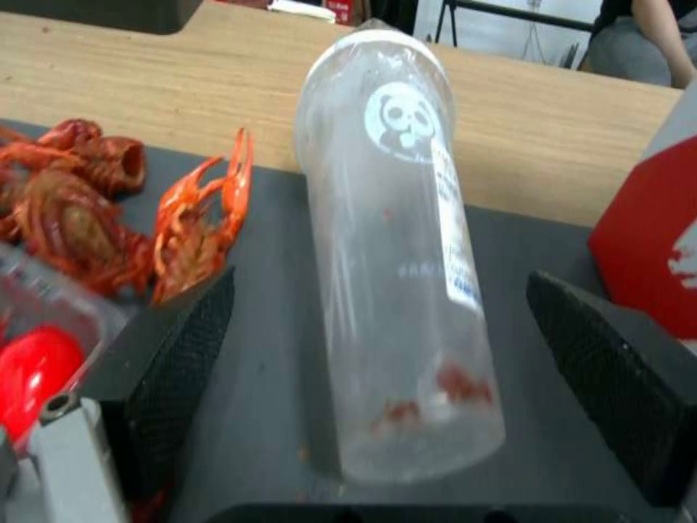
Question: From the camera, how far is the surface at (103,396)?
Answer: Roughly 67 mm from the viewpoint.

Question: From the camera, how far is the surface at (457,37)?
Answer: Roughly 2301 mm from the viewpoint.

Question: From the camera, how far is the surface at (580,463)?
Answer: Roughly 156 mm from the viewpoint.

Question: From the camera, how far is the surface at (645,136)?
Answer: Roughly 342 mm from the viewpoint.

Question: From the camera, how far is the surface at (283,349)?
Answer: Roughly 173 mm from the viewpoint.

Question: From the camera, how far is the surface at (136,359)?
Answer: Roughly 76 mm from the viewpoint.

